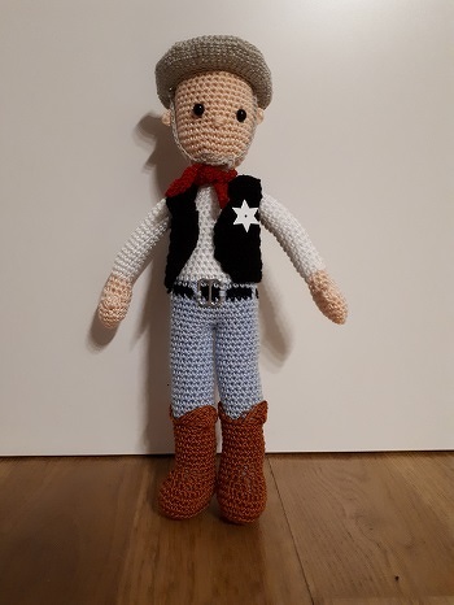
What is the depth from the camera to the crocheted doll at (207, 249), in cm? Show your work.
Edges: (198, 37), (252, 520)
Real size across the view ≈ 34.4 cm
Size in the image = √((252 - 198)² + (520 - 37)²) = 486 px
Focal length ≈ 470 px
Depth = focal length × real size / size in the image = 470 × 34.4 / 486 = 33.3 cm
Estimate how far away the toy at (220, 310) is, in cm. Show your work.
Edges: (195, 38), (250, 521)
Real size across the view ≈ 34.4 cm
Size in the image = √((250 - 195)² + (521 - 38)²) = 486 px
Depth = focal length × real size / size in the image = 470 × 34.4 / 486 = 33.3 cm
